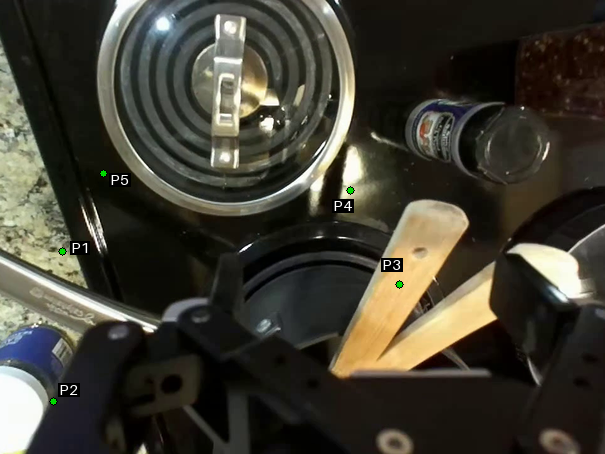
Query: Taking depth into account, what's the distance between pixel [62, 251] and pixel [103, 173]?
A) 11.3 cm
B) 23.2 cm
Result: A
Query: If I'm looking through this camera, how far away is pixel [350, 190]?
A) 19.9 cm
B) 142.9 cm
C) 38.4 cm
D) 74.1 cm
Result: C
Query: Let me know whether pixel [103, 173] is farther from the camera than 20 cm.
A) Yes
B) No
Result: A
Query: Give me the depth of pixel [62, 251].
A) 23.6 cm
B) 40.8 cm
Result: B
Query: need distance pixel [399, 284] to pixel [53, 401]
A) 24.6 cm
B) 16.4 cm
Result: B
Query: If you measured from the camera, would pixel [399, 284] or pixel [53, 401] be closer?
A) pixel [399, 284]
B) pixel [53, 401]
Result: B
